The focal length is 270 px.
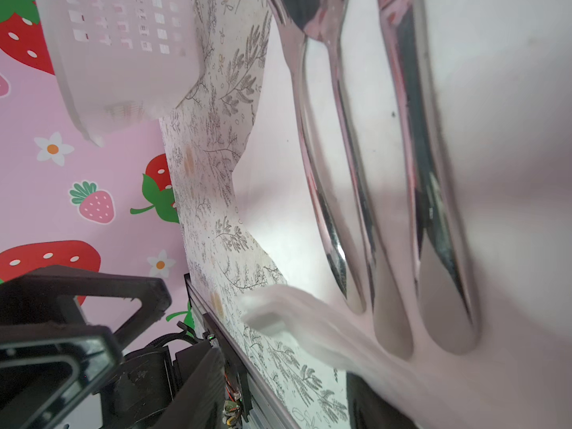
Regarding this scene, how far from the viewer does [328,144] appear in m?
0.115

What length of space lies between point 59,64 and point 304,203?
17.2 centimetres

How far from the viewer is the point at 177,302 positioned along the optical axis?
2.187ft

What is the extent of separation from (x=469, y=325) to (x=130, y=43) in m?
0.254

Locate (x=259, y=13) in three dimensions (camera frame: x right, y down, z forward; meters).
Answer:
(-0.015, -0.105, 0.147)

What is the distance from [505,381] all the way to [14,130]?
0.758 meters

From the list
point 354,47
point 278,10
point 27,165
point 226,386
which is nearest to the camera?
point 354,47

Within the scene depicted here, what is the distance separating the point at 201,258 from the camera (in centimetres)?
44.1

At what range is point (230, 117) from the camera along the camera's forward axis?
21.5cm

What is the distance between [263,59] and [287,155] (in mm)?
57

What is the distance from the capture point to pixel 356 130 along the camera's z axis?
9.9cm

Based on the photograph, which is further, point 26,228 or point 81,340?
point 26,228

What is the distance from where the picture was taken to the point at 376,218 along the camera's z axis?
99 millimetres

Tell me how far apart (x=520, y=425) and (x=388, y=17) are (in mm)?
113

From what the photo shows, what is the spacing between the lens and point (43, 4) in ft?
0.504

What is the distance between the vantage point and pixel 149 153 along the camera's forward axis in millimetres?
626

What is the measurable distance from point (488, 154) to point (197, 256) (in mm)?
470

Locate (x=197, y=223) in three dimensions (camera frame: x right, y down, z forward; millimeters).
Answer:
(-139, 12, 419)

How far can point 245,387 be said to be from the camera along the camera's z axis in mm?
319

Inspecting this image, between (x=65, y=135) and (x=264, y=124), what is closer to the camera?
(x=264, y=124)

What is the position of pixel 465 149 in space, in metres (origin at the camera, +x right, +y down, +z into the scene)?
(0.046, -0.016, 0.069)

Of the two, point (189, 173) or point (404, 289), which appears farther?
point (189, 173)

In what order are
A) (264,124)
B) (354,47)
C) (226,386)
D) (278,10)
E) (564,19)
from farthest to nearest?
(226,386)
(264,124)
(278,10)
(354,47)
(564,19)
